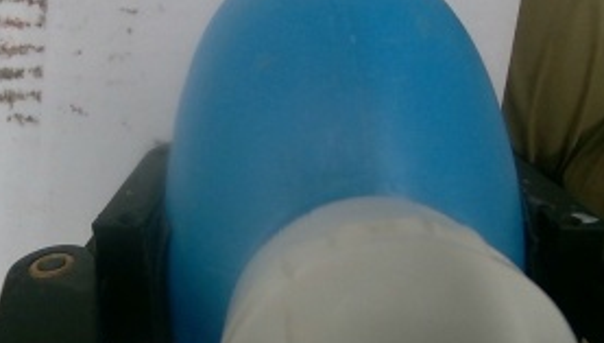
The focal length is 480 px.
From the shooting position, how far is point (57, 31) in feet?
0.698

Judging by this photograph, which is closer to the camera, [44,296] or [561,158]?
[44,296]

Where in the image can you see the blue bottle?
[341, 84]

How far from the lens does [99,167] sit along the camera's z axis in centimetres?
22.7

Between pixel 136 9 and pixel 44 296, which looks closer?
pixel 44 296

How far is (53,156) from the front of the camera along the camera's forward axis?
0.224 metres

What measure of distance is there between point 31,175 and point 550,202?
22.4 cm

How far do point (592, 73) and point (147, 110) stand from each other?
0.313 m

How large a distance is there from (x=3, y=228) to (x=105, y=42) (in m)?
0.105

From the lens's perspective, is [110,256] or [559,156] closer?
[110,256]

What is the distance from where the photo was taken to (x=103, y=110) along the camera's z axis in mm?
221

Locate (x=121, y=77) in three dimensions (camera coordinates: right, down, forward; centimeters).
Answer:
(-8.6, -4.5, 21.9)

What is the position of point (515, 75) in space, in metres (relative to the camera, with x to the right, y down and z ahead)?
(0.162, -0.073, 0.363)

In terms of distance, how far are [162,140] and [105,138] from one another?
0.090ft

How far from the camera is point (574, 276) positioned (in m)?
0.079

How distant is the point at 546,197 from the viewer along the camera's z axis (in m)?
0.087

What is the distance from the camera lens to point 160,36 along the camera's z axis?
217 mm

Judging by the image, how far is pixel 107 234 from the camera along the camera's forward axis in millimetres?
74
